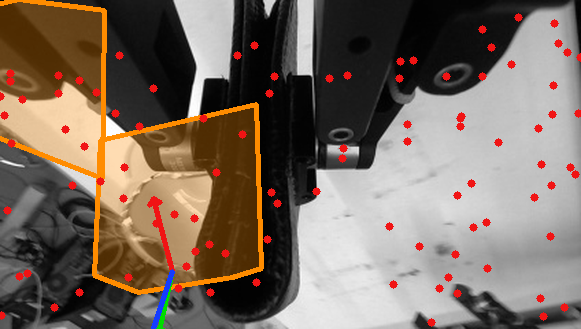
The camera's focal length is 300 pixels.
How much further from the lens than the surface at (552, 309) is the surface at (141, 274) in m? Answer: Around 1.018 m, I think.
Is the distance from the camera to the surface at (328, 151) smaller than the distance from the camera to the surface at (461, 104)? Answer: Yes
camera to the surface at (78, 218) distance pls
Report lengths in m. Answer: 1.418 m.
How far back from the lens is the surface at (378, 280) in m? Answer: It's about 0.483 m away.
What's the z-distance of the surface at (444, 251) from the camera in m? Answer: 0.428 m.
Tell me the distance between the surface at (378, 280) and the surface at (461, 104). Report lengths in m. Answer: It's about 0.311 m.
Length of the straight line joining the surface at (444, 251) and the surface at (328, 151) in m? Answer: I'd say 0.417 m.
